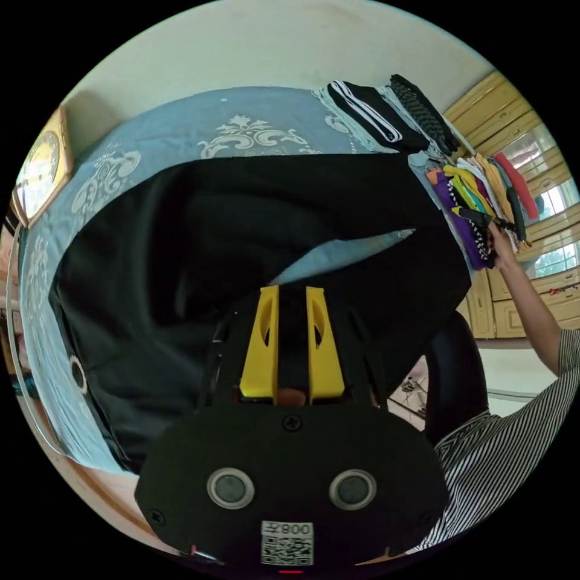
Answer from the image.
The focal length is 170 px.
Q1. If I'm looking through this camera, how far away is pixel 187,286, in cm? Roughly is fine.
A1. 25

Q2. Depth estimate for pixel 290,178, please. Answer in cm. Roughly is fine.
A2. 34

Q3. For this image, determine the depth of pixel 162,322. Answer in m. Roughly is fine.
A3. 0.22

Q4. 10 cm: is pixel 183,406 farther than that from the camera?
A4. yes

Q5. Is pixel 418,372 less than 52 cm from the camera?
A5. no

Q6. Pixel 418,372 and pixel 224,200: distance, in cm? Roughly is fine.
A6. 178

